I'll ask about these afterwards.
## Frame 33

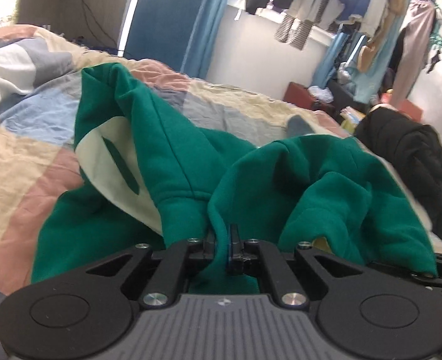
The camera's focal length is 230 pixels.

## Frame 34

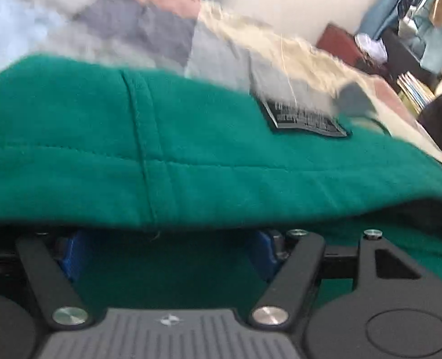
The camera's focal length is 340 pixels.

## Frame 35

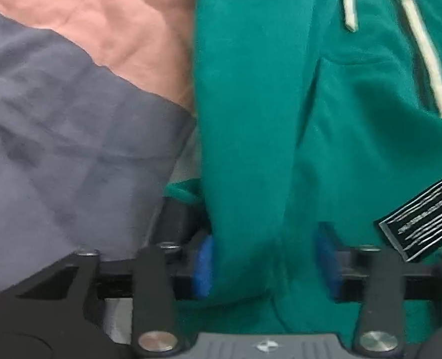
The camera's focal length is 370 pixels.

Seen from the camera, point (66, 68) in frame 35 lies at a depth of 20.8 cm.
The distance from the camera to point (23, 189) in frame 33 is 25.1 cm.
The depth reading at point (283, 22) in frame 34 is 220.7 cm.
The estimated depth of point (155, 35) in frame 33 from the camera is 110.8 cm.
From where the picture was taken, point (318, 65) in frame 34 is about 68.6 cm away.
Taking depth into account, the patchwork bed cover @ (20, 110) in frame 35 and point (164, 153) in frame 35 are 8.8 cm apart.
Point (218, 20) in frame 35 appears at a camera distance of 23.1 cm.
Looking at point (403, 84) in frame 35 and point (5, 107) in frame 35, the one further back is point (403, 84) in frame 35.
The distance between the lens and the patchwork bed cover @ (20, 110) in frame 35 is 18.9 cm.
